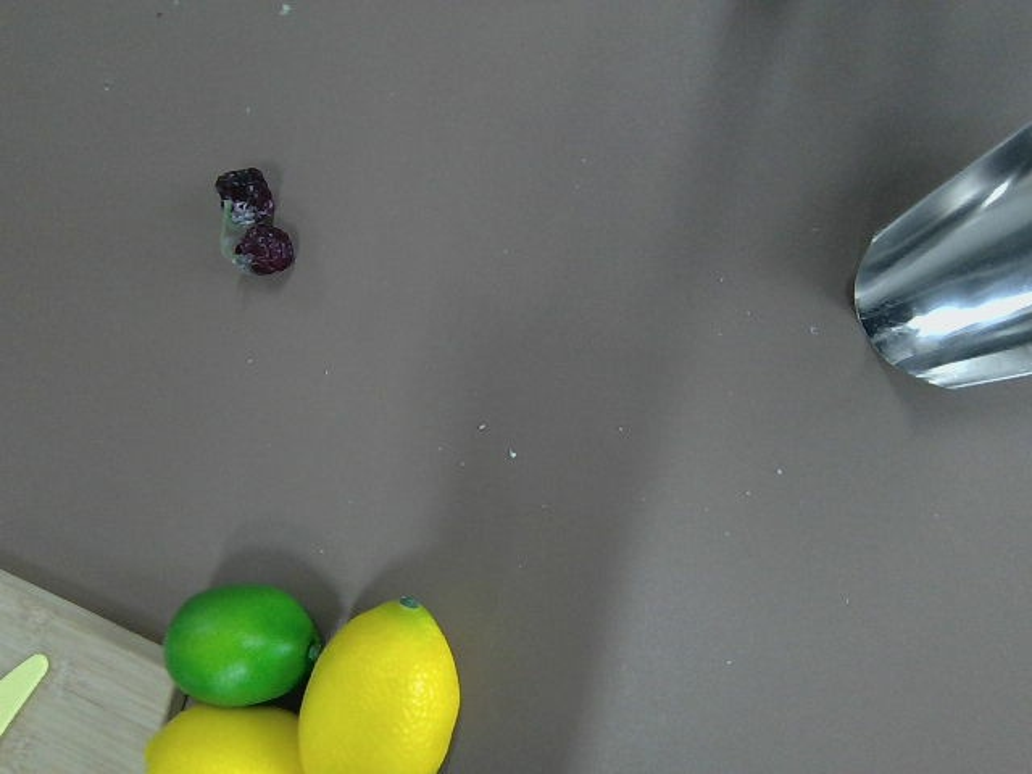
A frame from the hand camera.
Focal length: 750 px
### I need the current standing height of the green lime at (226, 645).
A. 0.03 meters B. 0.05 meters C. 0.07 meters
B

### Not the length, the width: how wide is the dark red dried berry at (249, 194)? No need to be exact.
0.02 meters

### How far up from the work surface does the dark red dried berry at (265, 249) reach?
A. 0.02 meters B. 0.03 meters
A

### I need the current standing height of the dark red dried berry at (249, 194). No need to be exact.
0.02 meters

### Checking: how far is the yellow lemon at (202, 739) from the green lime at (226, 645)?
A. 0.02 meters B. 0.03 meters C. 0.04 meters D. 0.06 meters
C

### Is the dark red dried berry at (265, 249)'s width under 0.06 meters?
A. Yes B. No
A

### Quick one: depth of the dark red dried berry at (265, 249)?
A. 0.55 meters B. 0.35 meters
B

